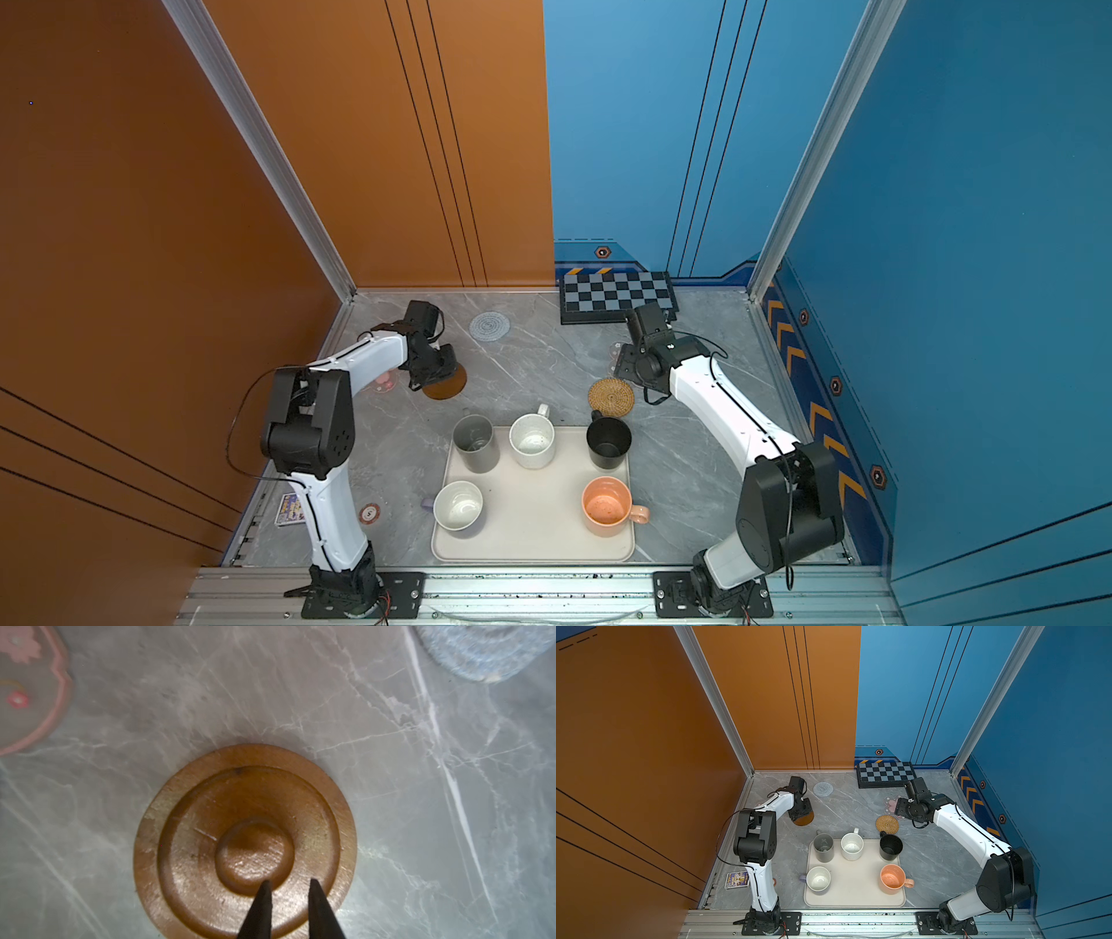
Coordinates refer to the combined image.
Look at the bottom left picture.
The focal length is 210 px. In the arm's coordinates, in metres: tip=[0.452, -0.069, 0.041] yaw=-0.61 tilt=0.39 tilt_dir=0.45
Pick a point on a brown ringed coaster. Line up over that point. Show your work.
Brown ringed coaster: pixel (245, 847)
Spot straight below the gripper: (282, 870)
Error right in the image: about -0.019 m
Error up in the image: about 0.013 m
Image right, in the arm's axes = (cos(yaw), sin(yaw)) = (cos(-0.61), sin(-0.61)) = (0.820, -0.573)
Image up, in the arm's axes = (-sin(yaw), cos(yaw)) = (0.573, 0.820)
Move = error right * image right + error up * image up = -0.019 * (0.820, -0.573) + 0.013 * (0.573, 0.820) = (-0.008, 0.022) m
Target = tip + move = (0.452, -0.069) + (-0.008, 0.022) = (0.444, -0.047) m
Distance to move = sqrt((-0.008)^2 + 0.022^2) = 0.023 m
Already lined up (within 0.02 m)? 0.023 >= 0.02, so no
